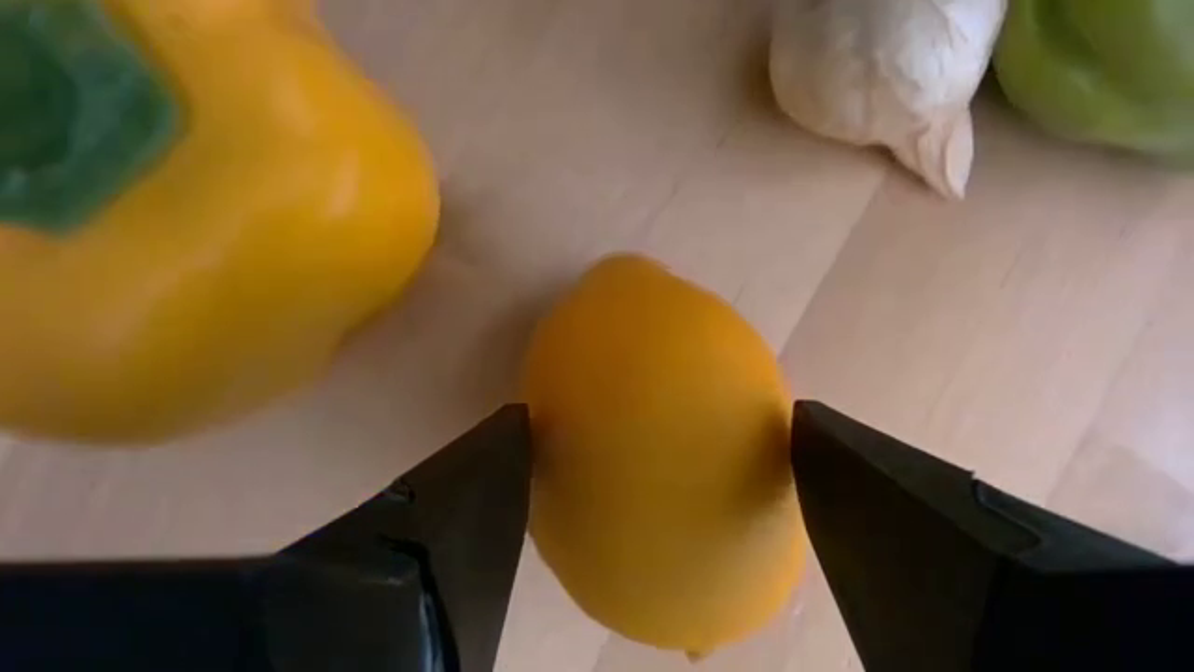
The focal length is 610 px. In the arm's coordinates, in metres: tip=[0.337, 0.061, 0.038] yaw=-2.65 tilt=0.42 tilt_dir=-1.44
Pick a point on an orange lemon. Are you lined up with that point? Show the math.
Orange lemon: at (663, 448)
Where the gripper would land: (657, 440)
Offset right in the picture ≈ -0.001 m
Offset up in the picture ≈ 0.000 m
Picture right, in the arm's axes = (cos(yaw), sin(yaw)) = (cos(-2.65), sin(-2.65)) = (-0.882, -0.472)
Picture up, in the arm's axes = (-sin(yaw), cos(yaw)) = (0.472, -0.882)
Move = offset right × picture right + offset up × picture up = -0.001 × (-0.882, -0.472) + 0.000 × (0.472, -0.882) = (0.001, 0.000) m
Goal = tip + move = (0.337, 0.061) + (0.001, 0.000) = (0.338, 0.061) m
Distance to move = √(0.001² + 0.000²) = 0.001 m
Lined up (within 0.02 m)? 0.001 < 0.02, so yes
